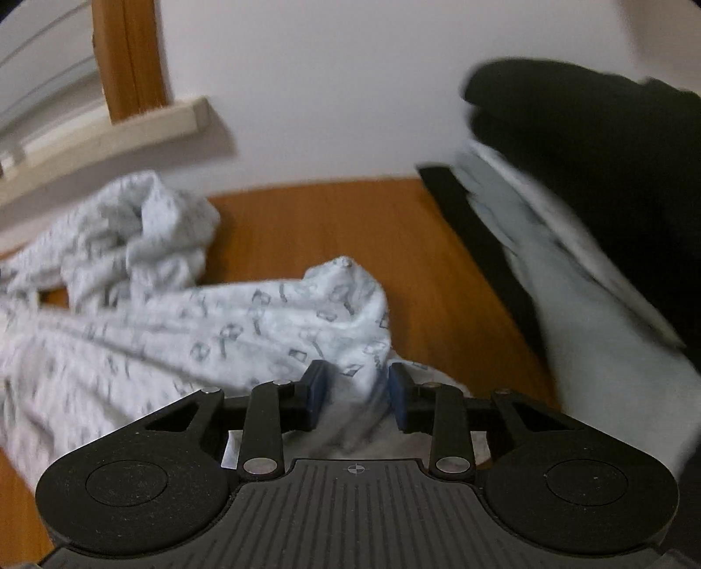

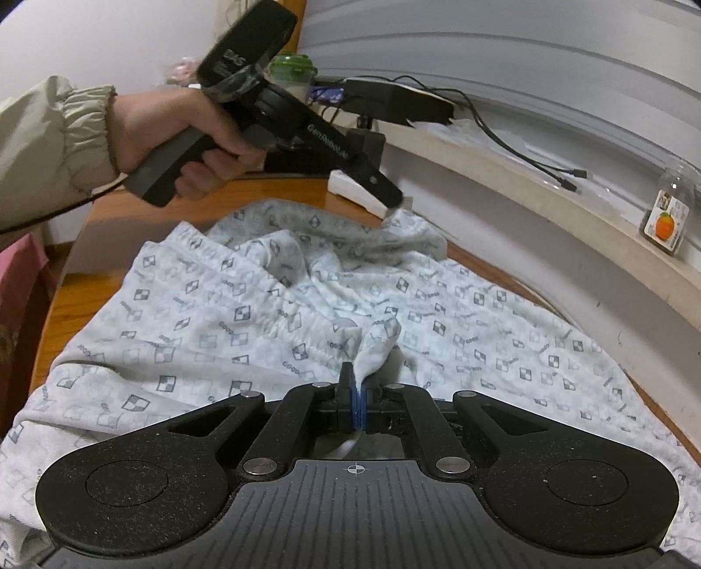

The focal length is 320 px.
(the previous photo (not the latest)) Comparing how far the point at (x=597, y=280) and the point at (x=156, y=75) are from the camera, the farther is the point at (x=156, y=75).
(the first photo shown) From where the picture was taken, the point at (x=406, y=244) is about 24.2 centimetres away.
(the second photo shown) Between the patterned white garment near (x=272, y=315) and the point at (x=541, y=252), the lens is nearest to the patterned white garment near (x=272, y=315).
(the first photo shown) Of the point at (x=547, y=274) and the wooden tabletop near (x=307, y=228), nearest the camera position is the point at (x=547, y=274).
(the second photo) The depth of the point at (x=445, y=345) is 18.0 centimetres.
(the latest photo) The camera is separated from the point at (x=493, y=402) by 8.5 centimetres.
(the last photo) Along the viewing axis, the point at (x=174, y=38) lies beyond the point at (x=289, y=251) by 88.6 centimetres.
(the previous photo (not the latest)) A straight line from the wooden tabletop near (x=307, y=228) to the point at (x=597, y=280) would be 21.7 centimetres long.
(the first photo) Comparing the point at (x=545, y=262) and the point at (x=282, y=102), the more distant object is the point at (x=282, y=102).
